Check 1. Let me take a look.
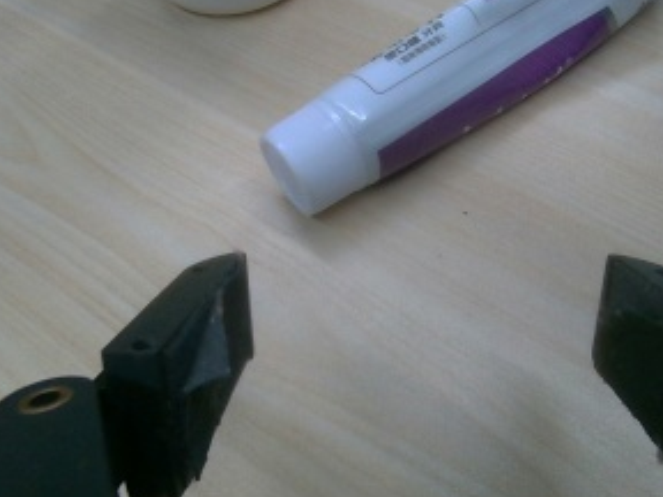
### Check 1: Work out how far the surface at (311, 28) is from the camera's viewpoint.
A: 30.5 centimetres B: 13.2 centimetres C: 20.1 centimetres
C

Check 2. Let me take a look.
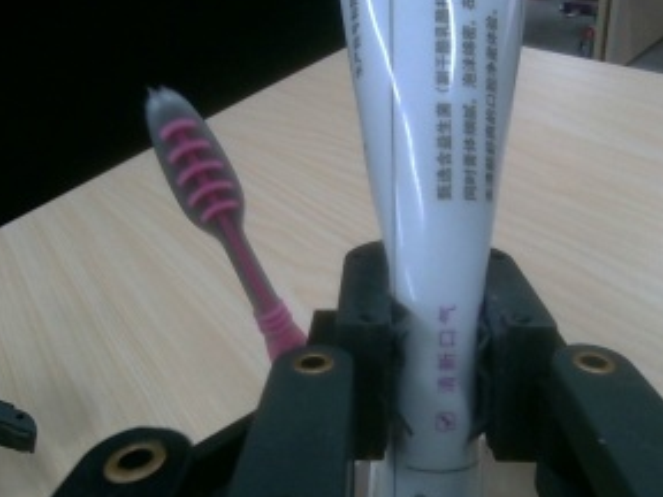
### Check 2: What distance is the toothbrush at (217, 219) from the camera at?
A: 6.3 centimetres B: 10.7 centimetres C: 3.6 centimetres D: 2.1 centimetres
B

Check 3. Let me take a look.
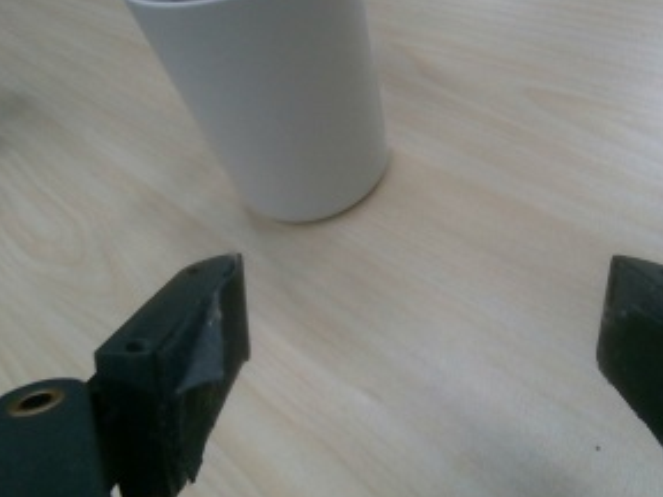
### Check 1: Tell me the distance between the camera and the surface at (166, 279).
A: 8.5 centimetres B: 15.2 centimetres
B

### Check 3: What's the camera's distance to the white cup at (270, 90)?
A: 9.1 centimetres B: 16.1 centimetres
B

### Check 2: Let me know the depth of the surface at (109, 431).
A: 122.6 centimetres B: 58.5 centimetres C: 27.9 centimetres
C

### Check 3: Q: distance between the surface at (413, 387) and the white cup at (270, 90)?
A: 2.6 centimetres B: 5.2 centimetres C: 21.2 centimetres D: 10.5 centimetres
D

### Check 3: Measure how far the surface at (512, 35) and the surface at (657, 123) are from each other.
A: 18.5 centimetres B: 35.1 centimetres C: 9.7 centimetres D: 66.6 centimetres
C

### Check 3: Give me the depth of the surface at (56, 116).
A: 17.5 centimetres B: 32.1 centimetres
B

